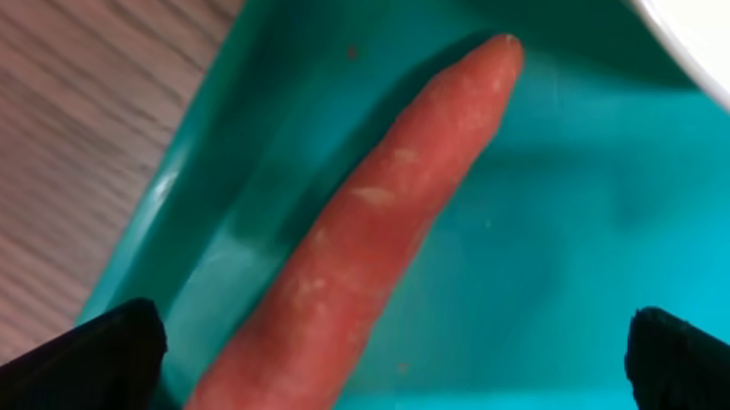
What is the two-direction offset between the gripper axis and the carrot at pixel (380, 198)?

0.2 centimeters to the left and 2.4 centimeters up.

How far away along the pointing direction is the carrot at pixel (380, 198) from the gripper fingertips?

0.9 centimeters.

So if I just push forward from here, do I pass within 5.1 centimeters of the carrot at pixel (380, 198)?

Yes.

